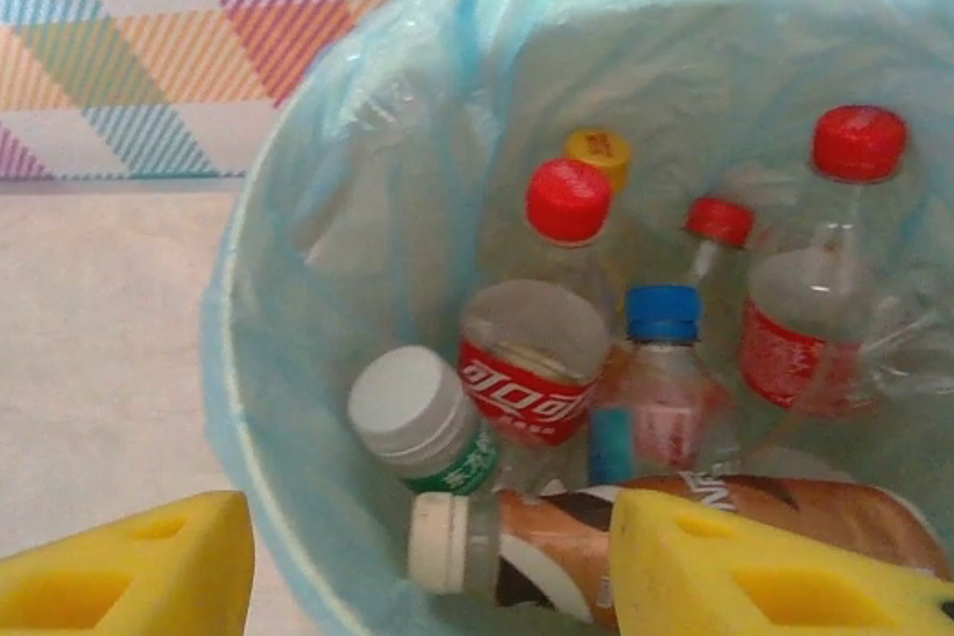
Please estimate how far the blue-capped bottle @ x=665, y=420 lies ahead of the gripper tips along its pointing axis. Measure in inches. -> roughly 6.3 inches
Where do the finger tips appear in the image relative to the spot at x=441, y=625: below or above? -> above
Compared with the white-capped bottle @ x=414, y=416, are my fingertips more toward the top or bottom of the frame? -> bottom
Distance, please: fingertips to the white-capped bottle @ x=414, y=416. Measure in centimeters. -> roughly 15.2 centimeters
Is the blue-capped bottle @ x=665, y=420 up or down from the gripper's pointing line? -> down
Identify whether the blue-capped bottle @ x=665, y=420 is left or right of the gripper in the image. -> right
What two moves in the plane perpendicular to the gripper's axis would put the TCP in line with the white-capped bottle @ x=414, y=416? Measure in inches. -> left 0.2 inches, down 3.3 inches
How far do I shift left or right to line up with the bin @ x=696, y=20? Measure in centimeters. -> right 10.7 centimeters
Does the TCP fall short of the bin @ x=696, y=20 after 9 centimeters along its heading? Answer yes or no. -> yes
